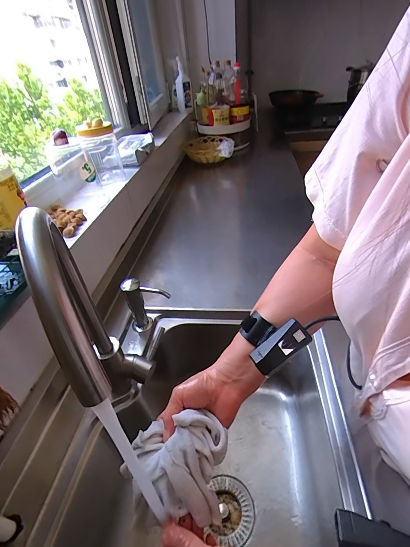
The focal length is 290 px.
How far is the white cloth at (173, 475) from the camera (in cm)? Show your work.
Opposite edges: (202, 410), (202, 528)
Real size: about 13.4 cm
Size in the image = 528 - 410 = 118 px
Distance from the camera = focal length * real size / size in the image = 290 * 13.4 / 118 = 32.9 cm
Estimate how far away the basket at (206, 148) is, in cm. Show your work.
Opposite edges: (185, 150), (234, 149)
Real size: about 23.1 cm
Size in the image = sqrt((234 - 185)^2 + (150 - 149)^2) = 49 px
Distance from the camera = focal length * real size / size in the image = 290 * 23.1 / 49 = 136.7 cm
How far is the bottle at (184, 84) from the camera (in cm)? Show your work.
Opposite edges: (178, 56), (185, 112)
Real size: about 29.3 cm
Size in the image = sqrt((185 - 178)^2 + (112 - 56)^2) = 56 px
Distance from the camera = focal length * real size / size in the image = 290 * 29.3 / 56 = 151.7 cm
